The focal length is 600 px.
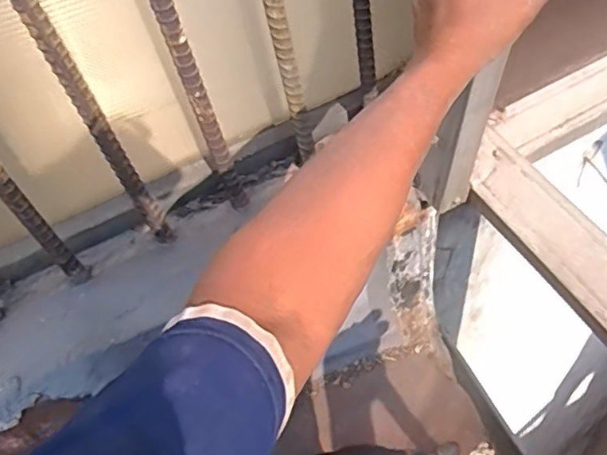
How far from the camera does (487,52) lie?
1.395 ft

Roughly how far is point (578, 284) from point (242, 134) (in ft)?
1.44

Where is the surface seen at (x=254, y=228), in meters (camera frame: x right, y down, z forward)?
(-0.028, -0.001, 0.365)

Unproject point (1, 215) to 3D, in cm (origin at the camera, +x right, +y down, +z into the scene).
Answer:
(-33.6, -1.6, 70.8)

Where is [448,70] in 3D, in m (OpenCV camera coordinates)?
(0.106, -0.115, 0.417)

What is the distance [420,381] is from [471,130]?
402 mm

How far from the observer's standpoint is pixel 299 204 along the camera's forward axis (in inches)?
14.47

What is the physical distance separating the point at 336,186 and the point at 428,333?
0.59m

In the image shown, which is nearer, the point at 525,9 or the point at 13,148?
the point at 525,9

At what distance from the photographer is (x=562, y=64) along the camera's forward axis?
30.79 inches

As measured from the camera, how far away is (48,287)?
2.376 feet

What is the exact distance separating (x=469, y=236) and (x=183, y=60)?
527mm

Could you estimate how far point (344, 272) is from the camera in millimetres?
369

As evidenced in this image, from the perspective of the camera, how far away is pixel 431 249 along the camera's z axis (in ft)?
2.76

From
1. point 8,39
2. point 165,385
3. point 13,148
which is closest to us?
point 165,385

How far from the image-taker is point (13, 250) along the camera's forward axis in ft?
2.44

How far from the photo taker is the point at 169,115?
28.20 inches

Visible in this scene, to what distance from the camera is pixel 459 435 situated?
0.76 metres

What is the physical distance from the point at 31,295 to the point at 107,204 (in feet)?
0.43

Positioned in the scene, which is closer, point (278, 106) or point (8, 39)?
point (8, 39)

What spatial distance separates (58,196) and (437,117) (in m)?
0.49

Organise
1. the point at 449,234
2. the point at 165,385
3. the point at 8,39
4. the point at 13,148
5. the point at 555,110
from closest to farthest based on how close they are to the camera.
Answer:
the point at 165,385
the point at 8,39
the point at 13,148
the point at 555,110
the point at 449,234

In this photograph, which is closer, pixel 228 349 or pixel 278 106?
pixel 228 349
